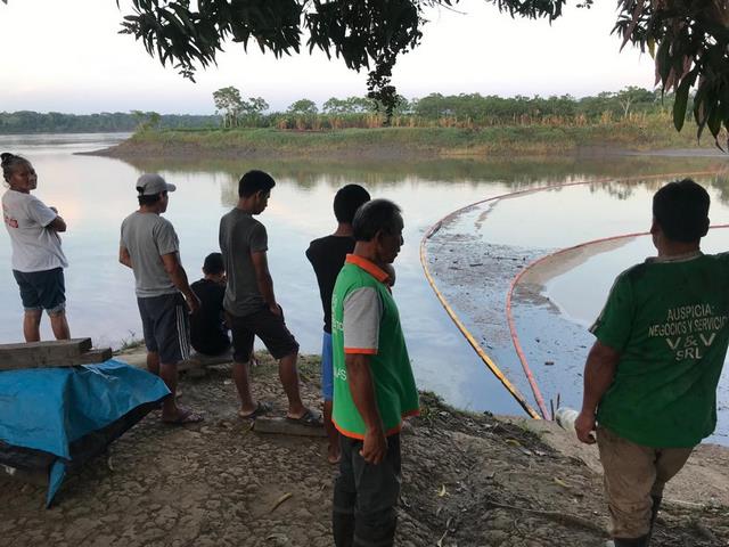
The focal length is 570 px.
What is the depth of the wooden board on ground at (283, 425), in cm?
309.2
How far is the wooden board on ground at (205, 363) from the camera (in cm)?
382.8
